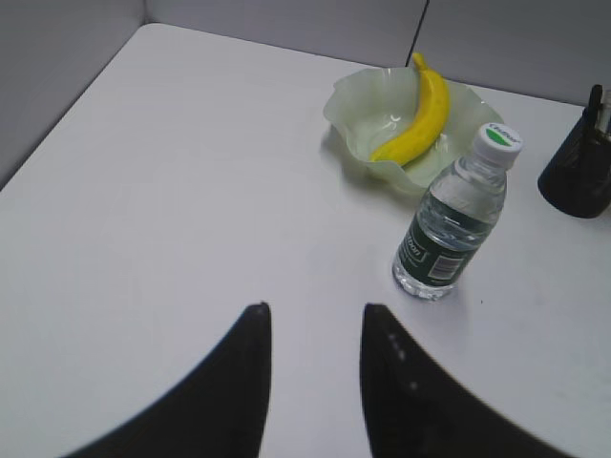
> Compute the depth of the spot at [64, 396] in camera coordinates. Reply in plain English.
The distance from the camera to the spot at [64, 396] is 13.0 inches.
> What is the distance between the camera and the spot at [103, 112]? Reply in plain English.
The spot at [103, 112] lies at roughly 21.6 inches from the camera.
> How far are the spot at [8, 267] and the spot at [32, 17] from each other? Reply in plain English.
The segment joining the spot at [8, 267] and the spot at [32, 17] has a length of 9.7 inches.
> closest to cam between the spot at [32, 17] and the spot at [482, 432]? Reply in plain English.
In the depth comparison of the spot at [32, 17] and the spot at [482, 432], the closer one is the spot at [482, 432].
> the camera and the spot at [445, 251] less than 10 inches apart? Reply YES or NO.
NO
> How far is the spot at [532, 224] from me, looking through this camera? Reply in plain English.
The z-distance from the camera to the spot at [532, 224] is 20.5 inches.
> Please report the distance between the lens and the spot at [8, 267]. Reply in plain English.
The depth of the spot at [8, 267] is 15.5 inches.
> Next, the distance between the spot at [64, 396] and the spot at [482, 432]. Reply in plain English.
The 3D distance between the spot at [64, 396] and the spot at [482, 432] comes to 13.5 inches.
